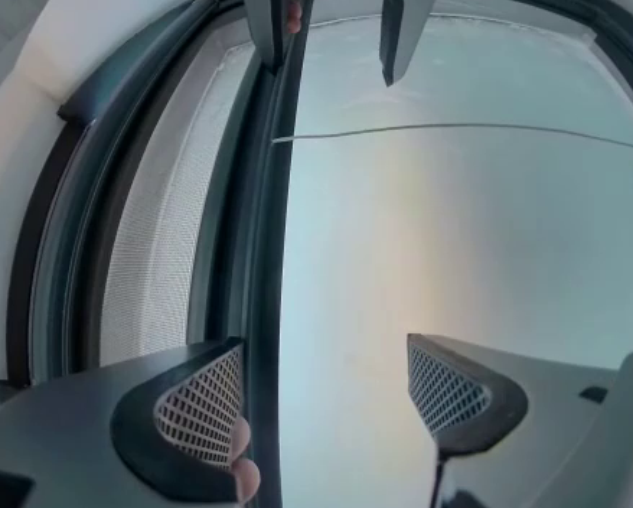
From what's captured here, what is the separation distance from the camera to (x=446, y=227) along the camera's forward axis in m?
0.151

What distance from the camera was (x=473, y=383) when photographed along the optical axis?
1.71 inches

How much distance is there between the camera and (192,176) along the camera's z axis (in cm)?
23.5

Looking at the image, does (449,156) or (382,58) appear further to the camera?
(449,156)

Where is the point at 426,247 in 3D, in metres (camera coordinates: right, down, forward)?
(0.082, -0.004, 0.152)

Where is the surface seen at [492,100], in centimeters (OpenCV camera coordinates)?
(18.9, -16.4, 16.0)

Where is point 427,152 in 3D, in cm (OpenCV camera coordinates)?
(9.9, -9.0, 16.8)

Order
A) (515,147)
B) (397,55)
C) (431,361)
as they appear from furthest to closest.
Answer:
(515,147), (397,55), (431,361)

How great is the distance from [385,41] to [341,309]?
20.9 cm

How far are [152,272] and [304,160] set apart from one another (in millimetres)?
203

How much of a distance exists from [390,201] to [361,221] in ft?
0.097

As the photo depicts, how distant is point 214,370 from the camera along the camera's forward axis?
0.061m

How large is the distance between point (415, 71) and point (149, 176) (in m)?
0.333

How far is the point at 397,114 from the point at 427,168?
7.1 centimetres

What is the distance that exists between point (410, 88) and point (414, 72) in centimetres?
3.4

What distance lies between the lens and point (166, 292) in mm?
206

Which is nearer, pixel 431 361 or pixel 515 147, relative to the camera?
pixel 431 361

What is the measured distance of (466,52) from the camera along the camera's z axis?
182 mm

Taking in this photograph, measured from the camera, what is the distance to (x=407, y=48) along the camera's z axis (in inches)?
4.47

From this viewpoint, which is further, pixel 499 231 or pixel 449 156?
pixel 449 156

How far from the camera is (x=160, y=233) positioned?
0.223m

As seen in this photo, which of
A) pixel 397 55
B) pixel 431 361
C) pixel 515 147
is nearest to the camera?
pixel 431 361

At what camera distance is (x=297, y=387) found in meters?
0.154
